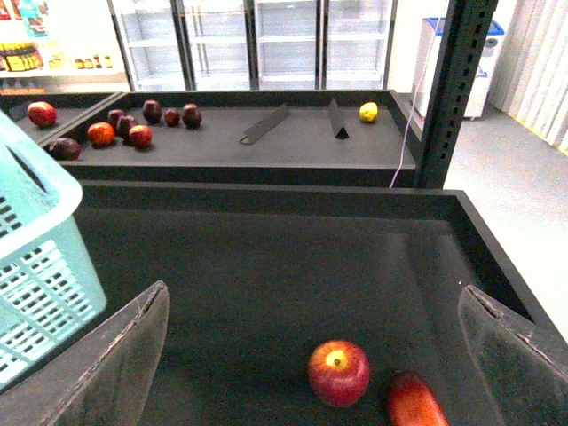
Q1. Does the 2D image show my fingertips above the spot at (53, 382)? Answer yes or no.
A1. yes

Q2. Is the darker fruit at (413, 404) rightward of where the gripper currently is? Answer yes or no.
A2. yes

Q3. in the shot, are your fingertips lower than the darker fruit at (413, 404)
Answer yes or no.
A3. no

